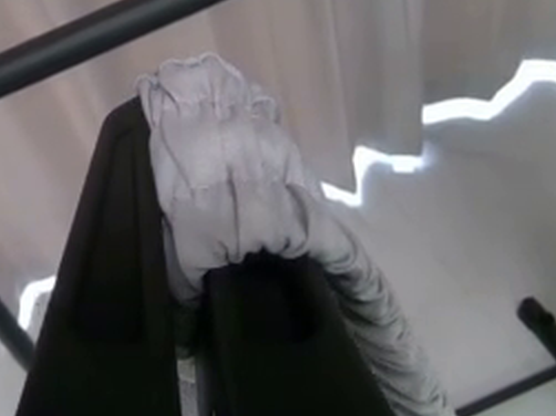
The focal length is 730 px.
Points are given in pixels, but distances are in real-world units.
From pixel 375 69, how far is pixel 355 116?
115 mm

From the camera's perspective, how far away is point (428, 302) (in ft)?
5.02

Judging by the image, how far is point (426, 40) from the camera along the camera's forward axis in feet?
5.09

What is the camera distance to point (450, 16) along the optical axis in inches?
60.21

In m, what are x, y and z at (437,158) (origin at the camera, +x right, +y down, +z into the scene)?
(0.345, -0.117, 1.736)

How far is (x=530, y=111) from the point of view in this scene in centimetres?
178.8

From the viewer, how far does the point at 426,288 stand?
154.7 centimetres

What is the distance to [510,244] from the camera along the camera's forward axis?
5.223 ft

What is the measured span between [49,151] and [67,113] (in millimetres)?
92

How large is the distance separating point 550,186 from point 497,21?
1.188 ft

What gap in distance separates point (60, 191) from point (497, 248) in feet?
2.88

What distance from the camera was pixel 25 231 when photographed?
143.8 centimetres

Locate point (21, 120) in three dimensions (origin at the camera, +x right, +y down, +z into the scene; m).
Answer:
(-0.451, -0.153, 1.214)

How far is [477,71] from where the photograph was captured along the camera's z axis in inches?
66.78

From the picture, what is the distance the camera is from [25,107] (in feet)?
3.89

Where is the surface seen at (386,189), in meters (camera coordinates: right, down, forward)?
(0.230, -0.046, 1.700)
